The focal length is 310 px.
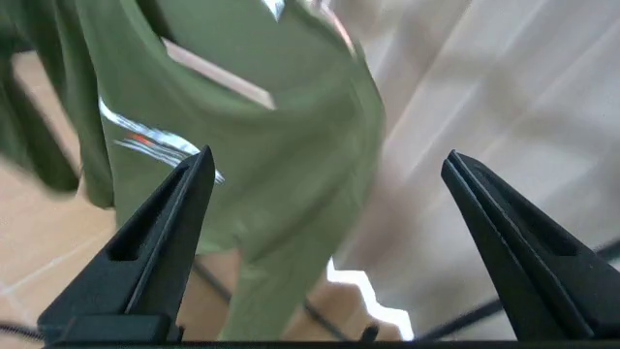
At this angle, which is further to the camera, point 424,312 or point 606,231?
point 424,312

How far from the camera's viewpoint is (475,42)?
50.6cm

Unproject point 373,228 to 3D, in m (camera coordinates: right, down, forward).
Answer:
(0.183, 0.156, 0.923)

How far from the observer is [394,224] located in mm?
867

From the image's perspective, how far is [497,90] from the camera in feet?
1.740

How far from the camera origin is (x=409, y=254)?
2.982ft

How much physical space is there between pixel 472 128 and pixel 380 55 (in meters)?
0.223

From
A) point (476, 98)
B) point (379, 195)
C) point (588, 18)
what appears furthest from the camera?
point (379, 195)

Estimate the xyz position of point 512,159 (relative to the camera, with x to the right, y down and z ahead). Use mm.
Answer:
(380, -30, 590)

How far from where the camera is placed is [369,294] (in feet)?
3.518

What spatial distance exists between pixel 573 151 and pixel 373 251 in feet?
1.938

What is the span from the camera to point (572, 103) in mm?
487

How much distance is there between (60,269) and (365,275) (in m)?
0.993

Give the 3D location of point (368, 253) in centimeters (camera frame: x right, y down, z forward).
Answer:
(18.4, 25.1, 100.9)

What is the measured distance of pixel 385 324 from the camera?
103.5 centimetres

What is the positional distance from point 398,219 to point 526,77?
0.459 m

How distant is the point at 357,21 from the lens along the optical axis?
0.584 m

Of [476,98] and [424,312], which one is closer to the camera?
[476,98]

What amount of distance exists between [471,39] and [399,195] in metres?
0.396

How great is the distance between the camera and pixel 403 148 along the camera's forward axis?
0.705 metres

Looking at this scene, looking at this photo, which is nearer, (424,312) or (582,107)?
(582,107)

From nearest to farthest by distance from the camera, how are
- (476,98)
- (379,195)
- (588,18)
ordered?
(588,18) → (476,98) → (379,195)

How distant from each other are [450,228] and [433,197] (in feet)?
0.325
